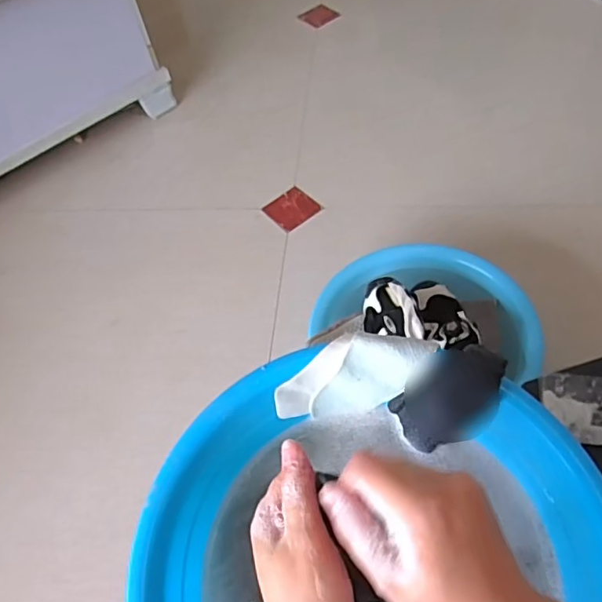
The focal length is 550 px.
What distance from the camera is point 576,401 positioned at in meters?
0.55

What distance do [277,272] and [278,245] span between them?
0.07 meters

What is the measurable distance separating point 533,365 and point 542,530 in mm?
382

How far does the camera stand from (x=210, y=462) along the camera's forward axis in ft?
1.60

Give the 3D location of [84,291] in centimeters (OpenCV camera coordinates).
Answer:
(-44.1, -1.9, 112.8)

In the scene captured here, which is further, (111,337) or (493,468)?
(111,337)

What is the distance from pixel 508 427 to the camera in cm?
47.0

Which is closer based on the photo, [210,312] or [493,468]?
[493,468]

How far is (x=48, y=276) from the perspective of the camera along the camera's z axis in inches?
45.77

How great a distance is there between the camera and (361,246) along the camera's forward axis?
1.10 m

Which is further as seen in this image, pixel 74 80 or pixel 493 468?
pixel 74 80

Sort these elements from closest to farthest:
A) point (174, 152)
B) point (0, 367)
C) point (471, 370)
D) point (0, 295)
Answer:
point (471, 370) < point (0, 367) < point (0, 295) < point (174, 152)

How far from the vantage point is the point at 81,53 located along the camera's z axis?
3.978 feet

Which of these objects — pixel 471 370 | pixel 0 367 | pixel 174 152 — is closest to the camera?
pixel 471 370

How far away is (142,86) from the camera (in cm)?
131.4

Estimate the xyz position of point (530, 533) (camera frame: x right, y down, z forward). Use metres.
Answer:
(0.192, 0.195, 0.463)

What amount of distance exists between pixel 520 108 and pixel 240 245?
81.5 cm

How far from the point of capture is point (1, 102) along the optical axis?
1186mm

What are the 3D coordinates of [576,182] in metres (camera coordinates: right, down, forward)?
(0.572, -0.246, 1.145)

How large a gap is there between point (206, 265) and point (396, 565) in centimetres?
91.9

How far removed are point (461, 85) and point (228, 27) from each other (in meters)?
0.73

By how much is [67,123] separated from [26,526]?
88.2 centimetres

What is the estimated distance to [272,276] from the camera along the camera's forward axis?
108.6 centimetres
